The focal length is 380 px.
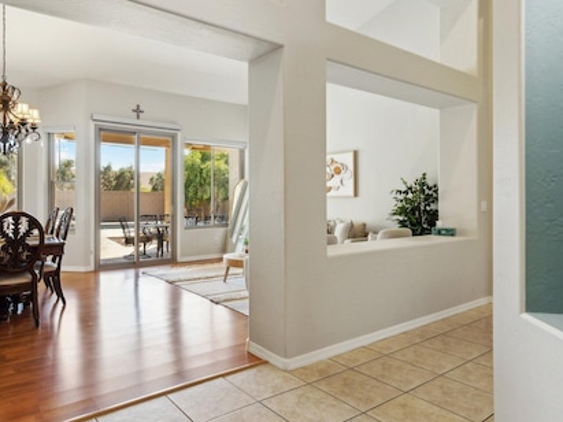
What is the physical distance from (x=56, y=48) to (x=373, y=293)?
4755 millimetres

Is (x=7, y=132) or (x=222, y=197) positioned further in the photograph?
(x=222, y=197)

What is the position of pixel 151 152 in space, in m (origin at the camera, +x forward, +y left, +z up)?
(6.70, 2.39, 1.06)

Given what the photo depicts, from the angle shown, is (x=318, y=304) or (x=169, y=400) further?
(x=318, y=304)

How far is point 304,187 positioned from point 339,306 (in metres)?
0.99

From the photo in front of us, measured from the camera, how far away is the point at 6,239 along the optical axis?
3171 mm

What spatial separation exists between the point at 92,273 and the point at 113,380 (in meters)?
3.90

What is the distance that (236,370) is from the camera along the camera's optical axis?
2694 mm

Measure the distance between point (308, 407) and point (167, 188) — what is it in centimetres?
542

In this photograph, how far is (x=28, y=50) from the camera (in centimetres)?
452

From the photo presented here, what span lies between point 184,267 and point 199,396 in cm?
432

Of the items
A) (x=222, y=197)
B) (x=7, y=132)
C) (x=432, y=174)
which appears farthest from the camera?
(x=222, y=197)

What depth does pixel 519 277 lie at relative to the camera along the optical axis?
66.8 inches

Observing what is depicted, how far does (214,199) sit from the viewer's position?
7.66 m

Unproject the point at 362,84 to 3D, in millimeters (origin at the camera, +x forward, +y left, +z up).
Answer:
(3503, -696, 1133)

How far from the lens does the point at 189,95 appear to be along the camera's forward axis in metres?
7.07

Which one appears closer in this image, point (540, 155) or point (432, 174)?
point (540, 155)

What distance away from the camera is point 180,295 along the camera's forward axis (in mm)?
4687

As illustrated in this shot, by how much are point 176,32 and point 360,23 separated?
4.57 m

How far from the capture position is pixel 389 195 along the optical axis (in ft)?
19.5

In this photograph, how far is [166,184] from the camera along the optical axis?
6.94 metres

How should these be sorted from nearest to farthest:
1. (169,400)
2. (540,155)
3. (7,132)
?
(540,155), (169,400), (7,132)

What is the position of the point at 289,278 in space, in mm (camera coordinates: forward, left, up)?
(2766, -40, -475)
